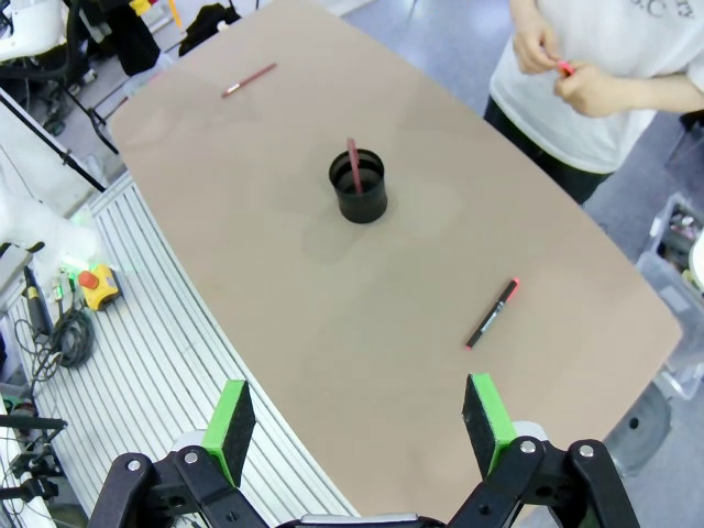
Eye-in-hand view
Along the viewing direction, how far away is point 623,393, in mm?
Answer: 514 mm
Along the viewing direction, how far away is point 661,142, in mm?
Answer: 1621 mm
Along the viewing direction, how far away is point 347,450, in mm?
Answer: 550 mm
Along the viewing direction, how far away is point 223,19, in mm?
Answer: 1893 mm
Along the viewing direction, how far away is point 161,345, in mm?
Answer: 779 mm
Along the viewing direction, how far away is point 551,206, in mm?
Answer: 623 mm
